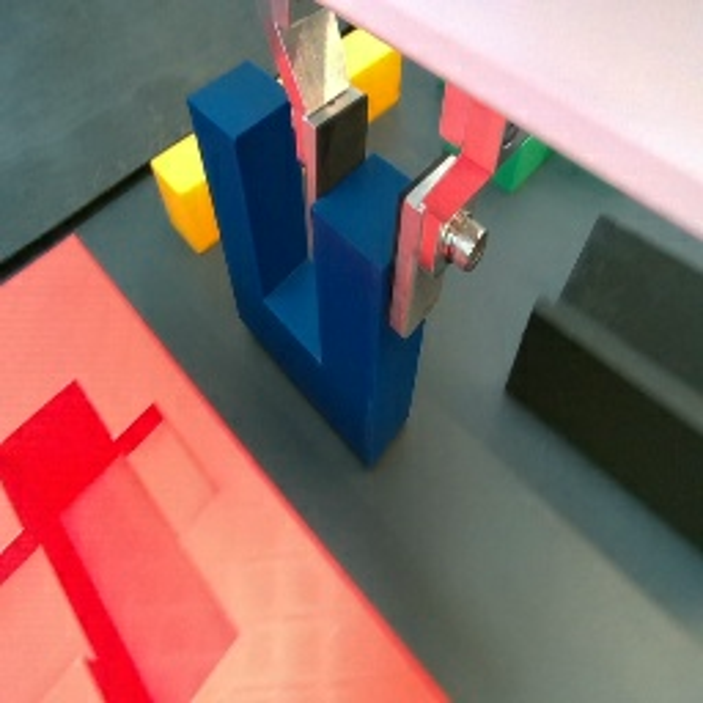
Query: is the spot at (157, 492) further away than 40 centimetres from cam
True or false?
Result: false
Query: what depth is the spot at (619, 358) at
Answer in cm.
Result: 17.1 centimetres
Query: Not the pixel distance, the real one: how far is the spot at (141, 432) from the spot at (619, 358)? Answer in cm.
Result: 19.0 centimetres
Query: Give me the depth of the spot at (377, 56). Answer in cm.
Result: 32.2 centimetres
